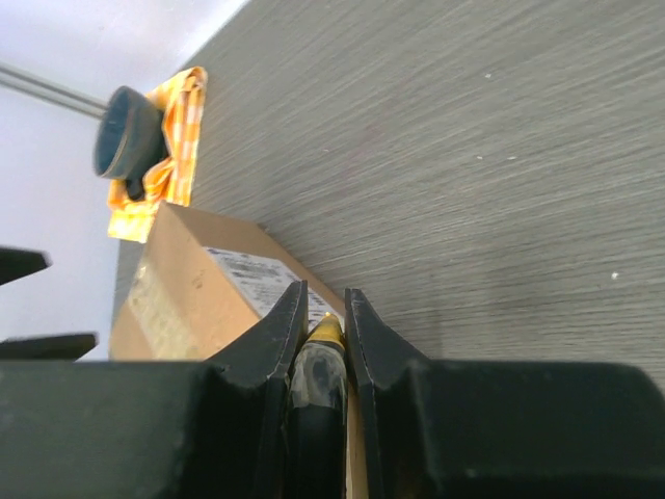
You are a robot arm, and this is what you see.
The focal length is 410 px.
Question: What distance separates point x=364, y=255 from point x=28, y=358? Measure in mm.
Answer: About 238 mm apart.

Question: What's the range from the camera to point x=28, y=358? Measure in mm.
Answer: The camera is 256 mm from point x=28, y=358.

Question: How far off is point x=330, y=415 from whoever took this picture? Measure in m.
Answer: It's about 0.079 m away.

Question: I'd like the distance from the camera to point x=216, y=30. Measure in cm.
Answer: It's 58.8 cm away.

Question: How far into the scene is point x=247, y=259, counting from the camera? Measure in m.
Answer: 0.320 m or so.

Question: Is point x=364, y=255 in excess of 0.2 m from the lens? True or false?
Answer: True.

